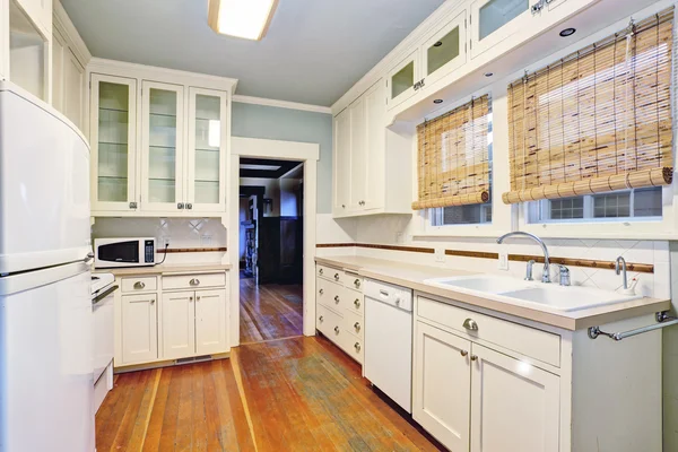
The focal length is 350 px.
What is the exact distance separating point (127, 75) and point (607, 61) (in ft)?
11.2

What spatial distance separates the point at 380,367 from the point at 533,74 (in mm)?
2026

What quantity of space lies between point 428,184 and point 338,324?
1.54 meters

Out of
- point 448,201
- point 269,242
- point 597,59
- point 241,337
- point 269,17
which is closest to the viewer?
point 597,59

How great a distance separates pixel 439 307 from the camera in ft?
6.07

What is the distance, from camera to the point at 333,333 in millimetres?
3422

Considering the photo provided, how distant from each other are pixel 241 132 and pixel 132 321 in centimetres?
205

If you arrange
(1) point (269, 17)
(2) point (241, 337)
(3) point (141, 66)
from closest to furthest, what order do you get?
1. (1) point (269, 17)
2. (3) point (141, 66)
3. (2) point (241, 337)

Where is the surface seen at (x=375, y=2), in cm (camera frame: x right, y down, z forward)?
(22, -137, 215)

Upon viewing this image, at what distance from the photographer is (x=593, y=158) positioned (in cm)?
167

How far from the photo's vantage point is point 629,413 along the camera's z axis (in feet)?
4.44

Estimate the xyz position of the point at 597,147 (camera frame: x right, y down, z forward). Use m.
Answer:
(1.21, -0.37, 1.65)

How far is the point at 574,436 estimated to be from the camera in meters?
1.21

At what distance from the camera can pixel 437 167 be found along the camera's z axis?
2723 millimetres

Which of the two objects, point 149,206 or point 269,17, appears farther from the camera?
point 149,206

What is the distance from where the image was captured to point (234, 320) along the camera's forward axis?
357 cm

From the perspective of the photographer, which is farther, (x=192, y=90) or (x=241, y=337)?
(x=241, y=337)

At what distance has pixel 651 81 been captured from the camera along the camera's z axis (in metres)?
1.46

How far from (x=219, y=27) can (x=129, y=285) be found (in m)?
2.12

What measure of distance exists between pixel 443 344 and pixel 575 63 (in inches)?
61.1

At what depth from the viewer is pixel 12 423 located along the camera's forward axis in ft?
2.89

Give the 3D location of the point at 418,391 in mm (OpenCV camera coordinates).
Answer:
(454, 944, 2004)

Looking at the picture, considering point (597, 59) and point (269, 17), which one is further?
point (269, 17)
